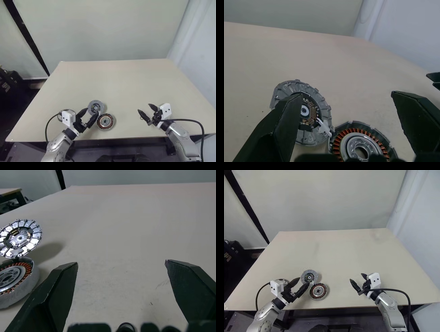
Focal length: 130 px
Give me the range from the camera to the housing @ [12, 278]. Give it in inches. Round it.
8 inches
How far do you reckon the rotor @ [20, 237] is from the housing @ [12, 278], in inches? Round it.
4 inches
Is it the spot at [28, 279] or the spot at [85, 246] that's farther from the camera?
The spot at [85, 246]
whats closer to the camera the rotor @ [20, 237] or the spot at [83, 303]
The spot at [83, 303]
